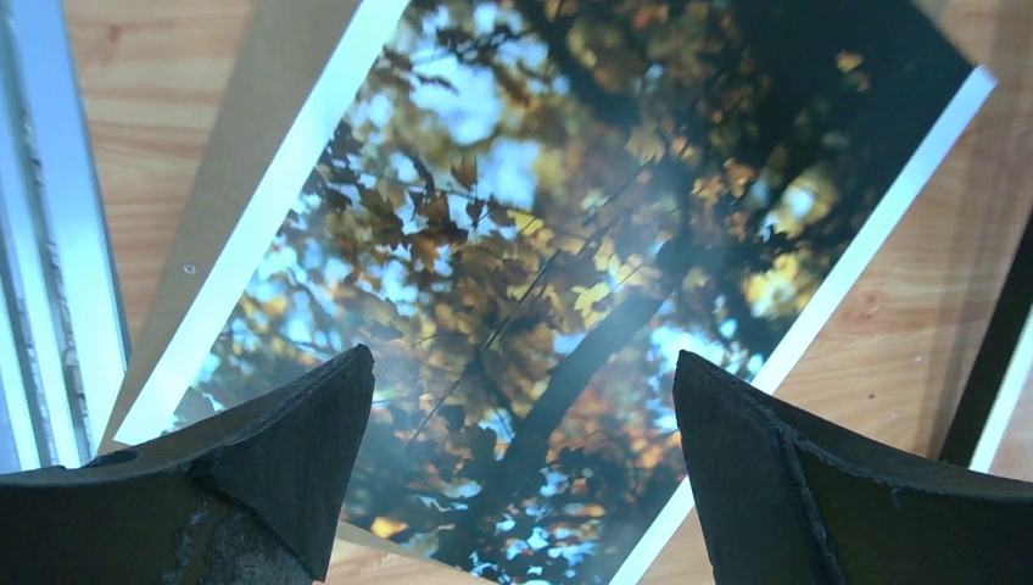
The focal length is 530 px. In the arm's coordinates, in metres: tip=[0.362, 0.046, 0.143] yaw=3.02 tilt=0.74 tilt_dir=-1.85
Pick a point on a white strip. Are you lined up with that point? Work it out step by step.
White strip: at (977, 85)
Going straight down, the gripper lands at: (485, 293)
Error right in the image ≈ 0.272 m
Error up in the image ≈ 0.116 m
Image right, in the arm's axes = (cos(yaw), sin(yaw)) = (cos(3.02), sin(3.02)) = (-0.993, 0.121)
Image up, in the arm's axes = (-sin(yaw), cos(yaw)) = (-0.121, -0.993)
Move = error right × image right + error up × image up = 0.272 × (-0.993, 0.121) + 0.116 × (-0.121, -0.993) = (-0.284, -0.082) m
New position = tip + move = (0.362, 0.046) + (-0.284, -0.082) = (0.078, -0.036) m
Length of the move = √((-0.284)² + (-0.082)²) = 0.296 m
Lined up (within 0.02 m)? 0.296 ≥ 0.02, so no
